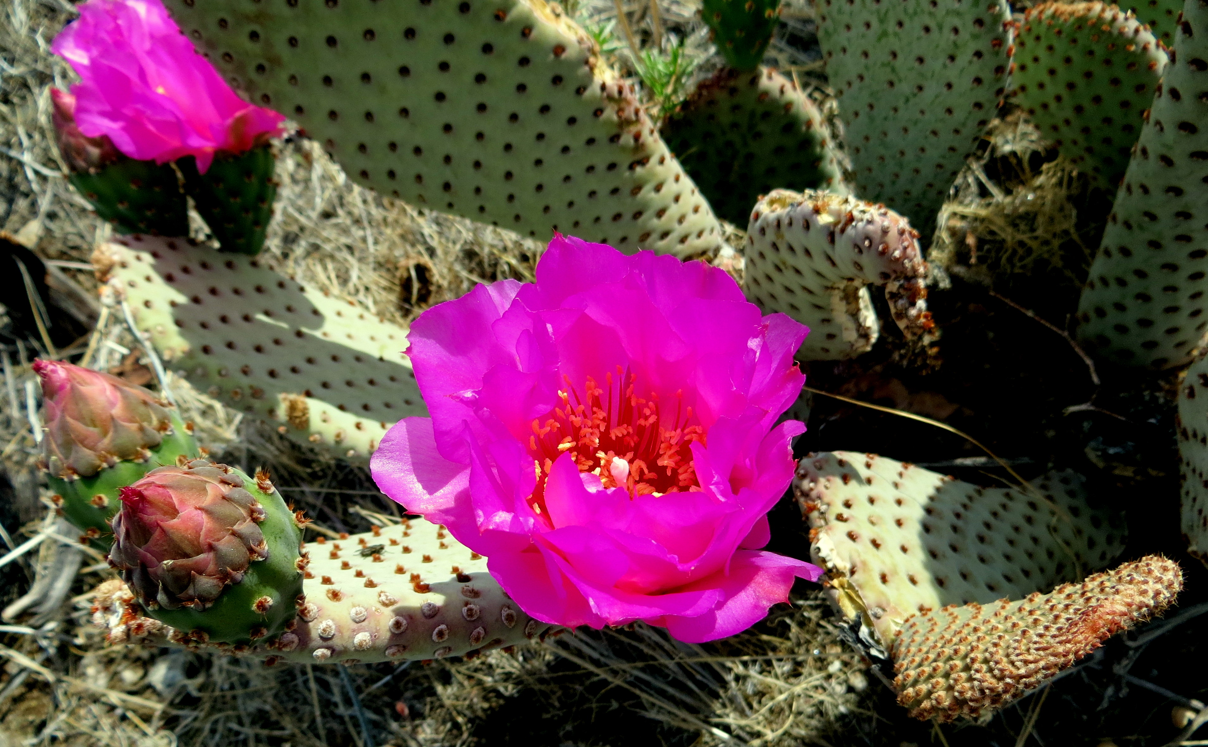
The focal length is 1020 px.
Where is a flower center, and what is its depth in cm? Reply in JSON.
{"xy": [617, 438], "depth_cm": 17.6}
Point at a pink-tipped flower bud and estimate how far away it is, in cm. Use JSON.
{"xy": [186, 535], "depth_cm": 14.8}
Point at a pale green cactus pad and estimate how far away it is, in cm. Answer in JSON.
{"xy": [365, 602], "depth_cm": 17.0}
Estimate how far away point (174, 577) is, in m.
0.15
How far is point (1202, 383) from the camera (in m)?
0.20
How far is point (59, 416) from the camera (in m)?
0.18
